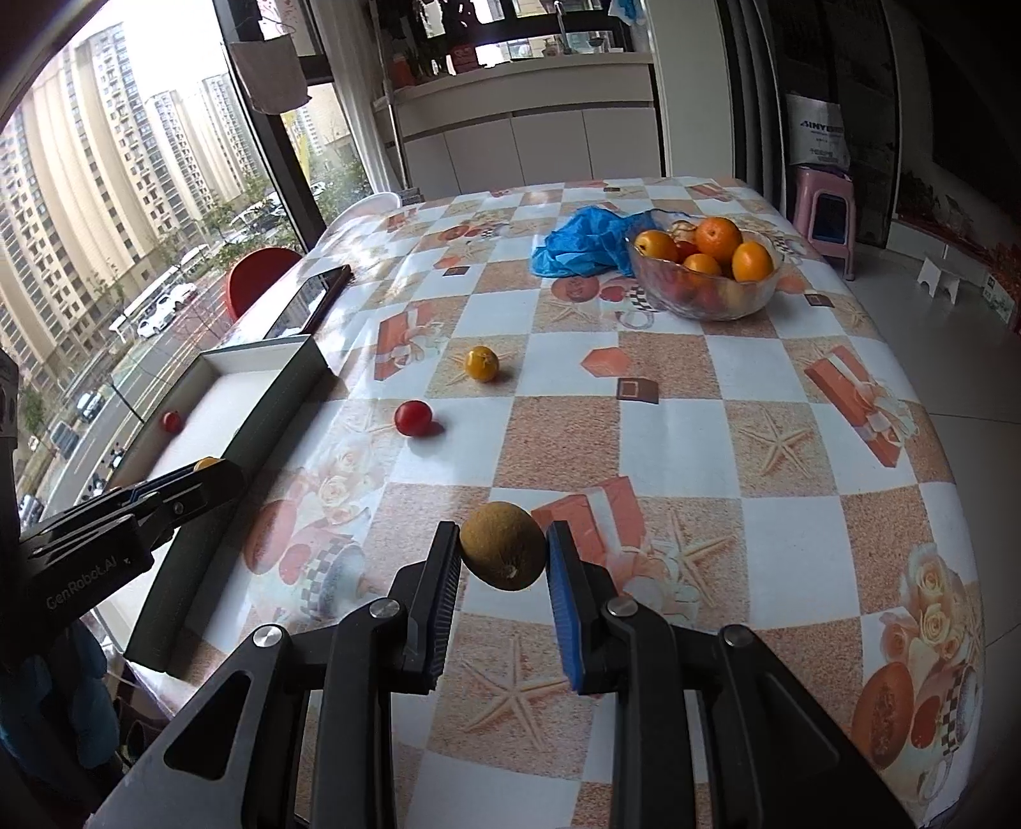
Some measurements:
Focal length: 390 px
How much distance separates the camera from the crumpled blue bag?
1: 0.105 m
2: 0.314 m
3: 0.061 m
4: 0.182 m
2
Would a ruler show the brown oval fruit as wider than 0.05 m?
1: No
2: Yes
1
